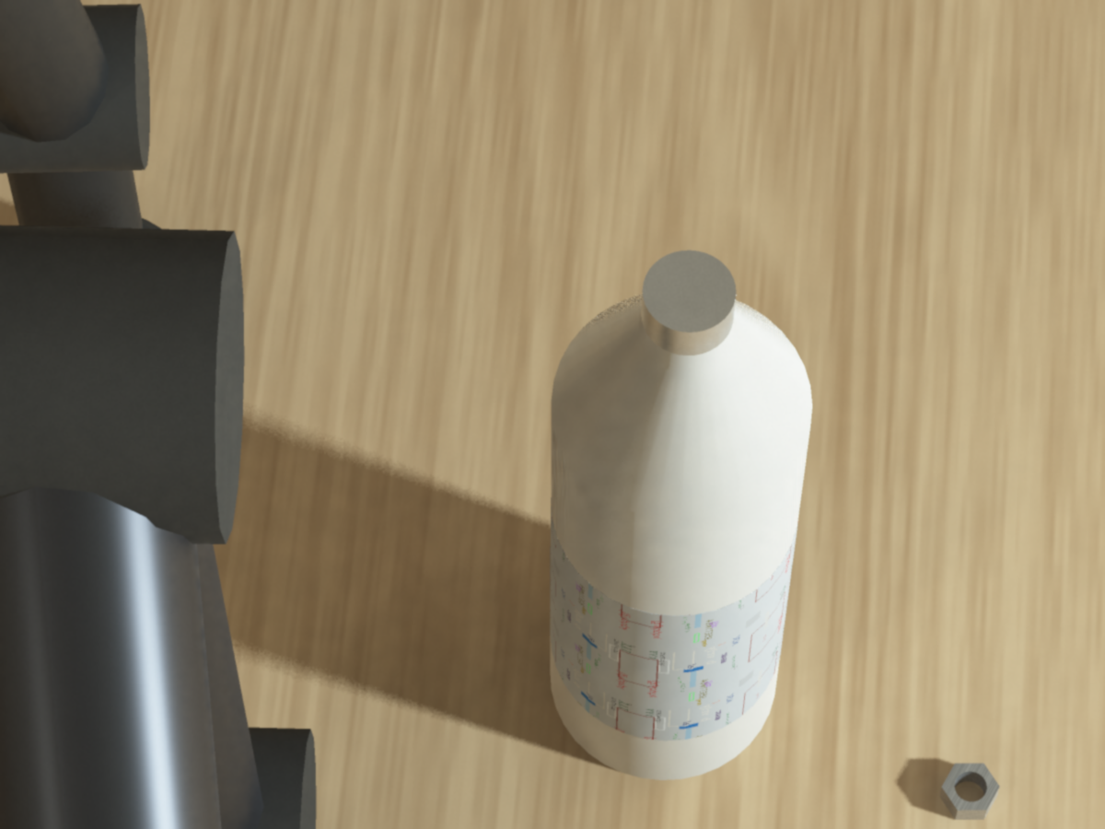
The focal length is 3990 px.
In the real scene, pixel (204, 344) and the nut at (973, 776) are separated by 0.6 m, point to point.
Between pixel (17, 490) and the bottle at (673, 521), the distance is 0.4 m.
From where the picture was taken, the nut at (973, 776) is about 1.5 m away.
